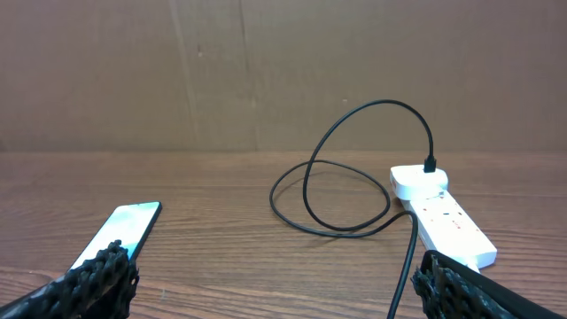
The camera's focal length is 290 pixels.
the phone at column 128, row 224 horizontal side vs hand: Left
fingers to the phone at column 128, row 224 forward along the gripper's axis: 0.27 m
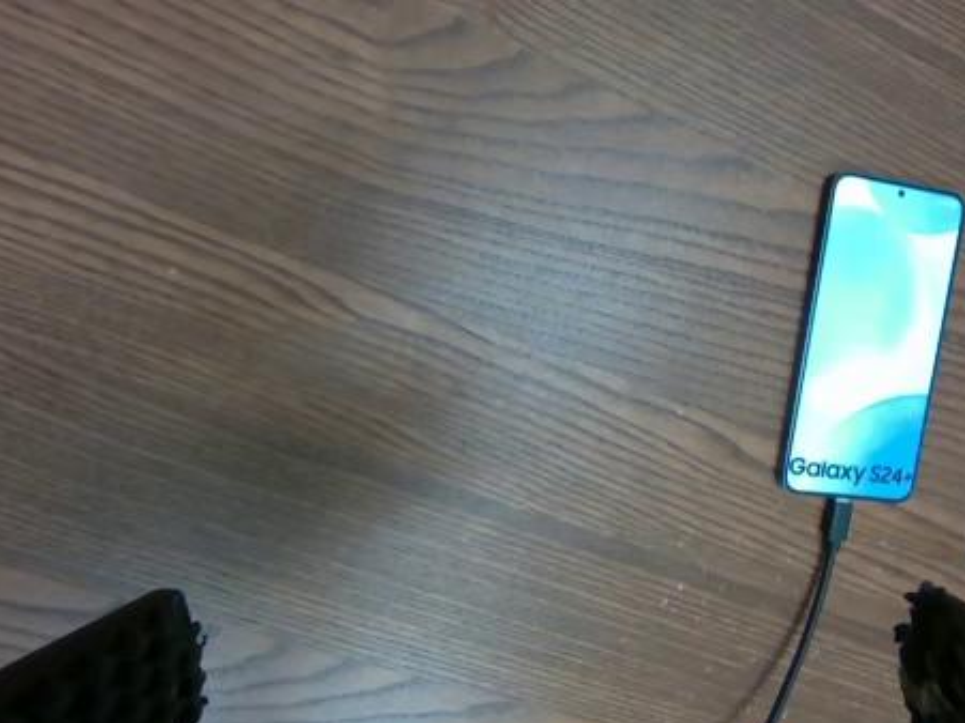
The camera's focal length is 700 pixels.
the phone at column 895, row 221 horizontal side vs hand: Right
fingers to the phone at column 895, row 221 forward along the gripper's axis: 0.27 m
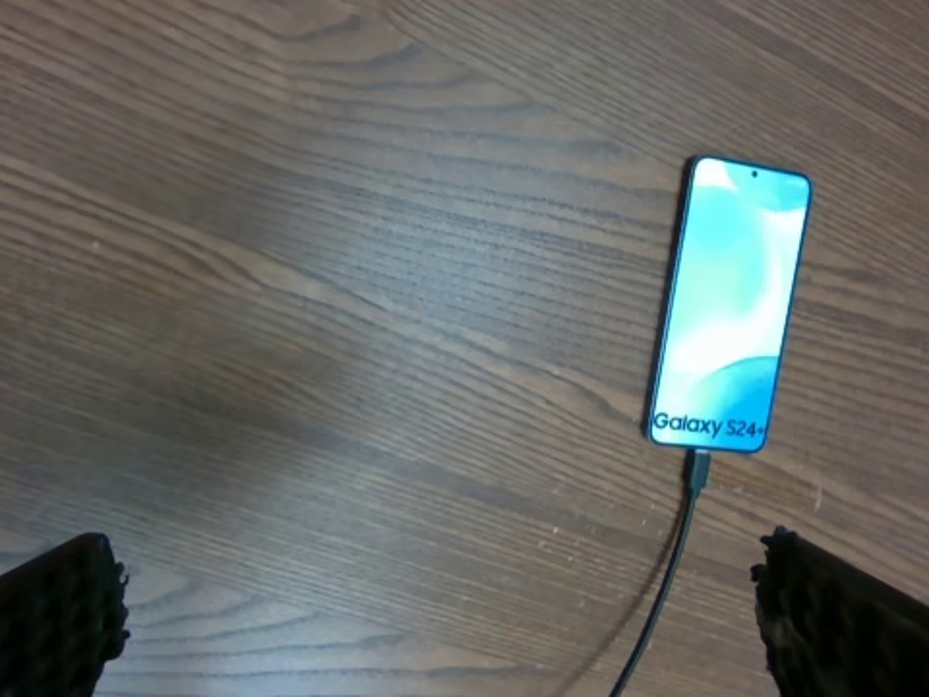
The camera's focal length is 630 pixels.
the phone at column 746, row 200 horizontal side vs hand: Right
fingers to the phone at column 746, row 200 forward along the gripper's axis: 0.27 m
